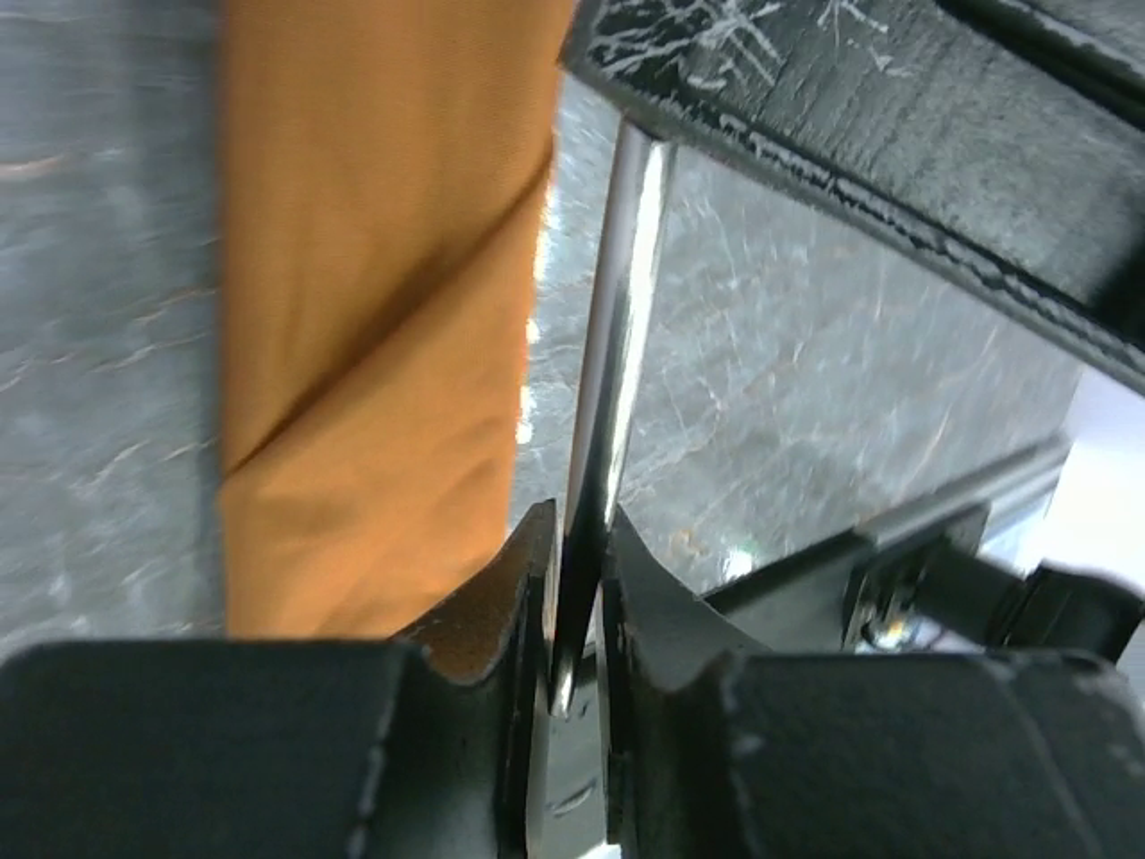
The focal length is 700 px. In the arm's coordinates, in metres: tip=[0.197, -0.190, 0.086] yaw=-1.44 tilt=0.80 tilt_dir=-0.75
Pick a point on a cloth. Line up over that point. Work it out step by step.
Cloth: at (387, 126)
Going straight down, the gripper lands at: (434, 430)
Offset right in the image ≈ -0.006 m
Offset up in the image ≈ 0.077 m
Image right, in the arm's axes = (cos(yaw), sin(yaw)) = (cos(-1.44), sin(-1.44)) = (0.130, -0.991)
Image up, in the arm's axes = (-sin(yaw), cos(yaw)) = (0.991, 0.130)
Move = offset right × image right + offset up × image up = -0.006 × (0.130, -0.991) + 0.077 × (0.991, 0.130) = (0.076, 0.016) m
New position = tip + move = (0.197, -0.190) + (0.076, 0.016) = (0.273, -0.174) m
Length of the move = √(0.076² + 0.016²) = 0.078 m
Lined up to begin with (within 0.02 m)? 0.078 ≥ 0.02, so no
